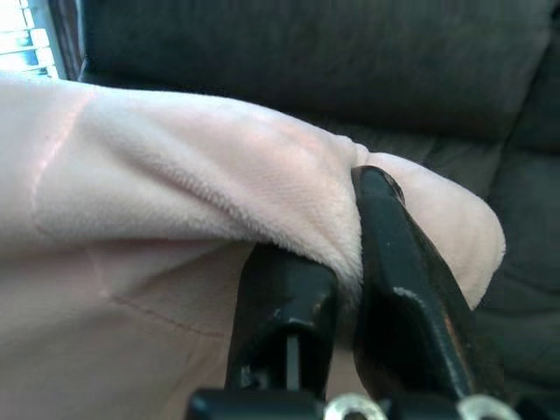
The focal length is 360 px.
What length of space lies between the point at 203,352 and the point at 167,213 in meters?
0.043

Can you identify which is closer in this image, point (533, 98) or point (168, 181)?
point (168, 181)

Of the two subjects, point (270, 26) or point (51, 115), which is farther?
point (270, 26)

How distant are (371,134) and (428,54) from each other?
0.120 m

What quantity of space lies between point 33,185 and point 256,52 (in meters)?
0.446

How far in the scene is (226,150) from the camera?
0.062m

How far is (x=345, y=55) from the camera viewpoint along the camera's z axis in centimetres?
44.8

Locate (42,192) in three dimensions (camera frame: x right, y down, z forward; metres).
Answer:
(-0.044, -0.001, 0.065)

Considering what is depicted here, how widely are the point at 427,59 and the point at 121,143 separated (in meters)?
0.456

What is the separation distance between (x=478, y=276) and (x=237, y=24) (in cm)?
45.8

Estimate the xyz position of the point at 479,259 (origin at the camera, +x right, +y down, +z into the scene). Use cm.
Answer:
(5.3, 1.6, 9.3)

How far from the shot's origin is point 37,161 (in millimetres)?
68

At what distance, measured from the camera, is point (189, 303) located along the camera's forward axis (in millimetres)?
78

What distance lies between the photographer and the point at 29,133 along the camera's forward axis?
2.83 inches

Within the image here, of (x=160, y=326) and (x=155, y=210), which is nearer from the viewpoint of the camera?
(x=155, y=210)

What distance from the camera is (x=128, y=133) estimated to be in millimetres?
66

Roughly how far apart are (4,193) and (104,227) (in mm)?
20

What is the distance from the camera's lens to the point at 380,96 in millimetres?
465

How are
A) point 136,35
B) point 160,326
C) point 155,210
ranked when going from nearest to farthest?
1. point 155,210
2. point 160,326
3. point 136,35

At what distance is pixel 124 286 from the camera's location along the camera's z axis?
75mm

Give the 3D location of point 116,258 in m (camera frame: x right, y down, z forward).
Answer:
(-0.034, 0.012, 0.072)

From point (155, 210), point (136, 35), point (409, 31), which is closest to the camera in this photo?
point (155, 210)

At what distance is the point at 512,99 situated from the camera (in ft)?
1.475
